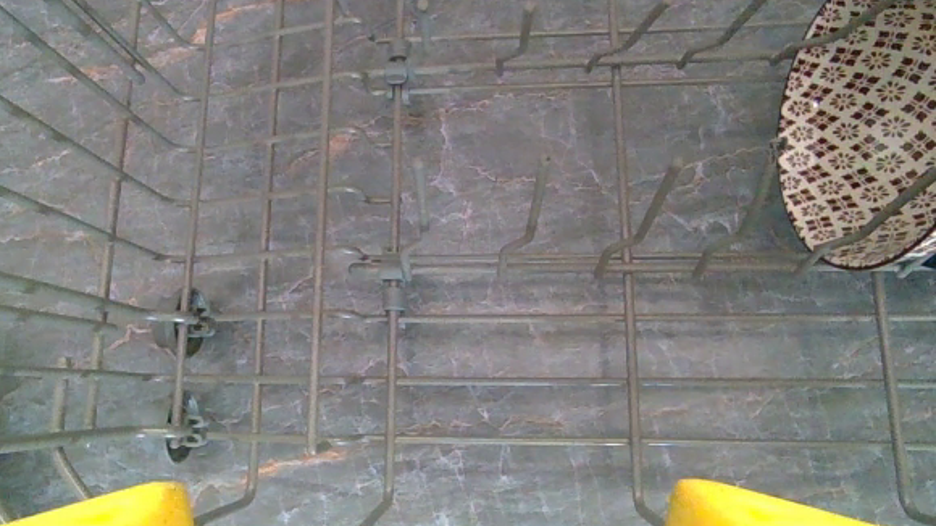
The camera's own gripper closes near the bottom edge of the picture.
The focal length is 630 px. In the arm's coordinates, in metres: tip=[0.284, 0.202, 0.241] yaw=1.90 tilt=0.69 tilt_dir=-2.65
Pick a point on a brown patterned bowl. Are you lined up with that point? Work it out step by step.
Brown patterned bowl: at (859, 102)
Spot straight below the gripper: (487, 447)
Gap right in the picture ≈ 0.171 m
Gap up in the picture ≈ 0.152 m
Picture right, in the arm's axes = (cos(yaw), sin(yaw)) = (cos(1.90), sin(1.90)) = (-0.323, 0.946)
Picture up, in the arm's axes = (-sin(yaw), cos(yaw)) = (-0.946, -0.323)
Move = gap right × picture right + gap up × picture up = 0.171 × (-0.323, 0.946) + 0.152 × (-0.946, -0.323) = (-0.199, 0.113) m
New position = tip + move = (0.284, 0.202) + (-0.199, 0.113) = (0.085, 0.315) m
Distance to move = √((-0.199)² + 0.113²) = 0.229 m
Lined up (within 0.02 m)? 0.229 ≥ 0.02, so no
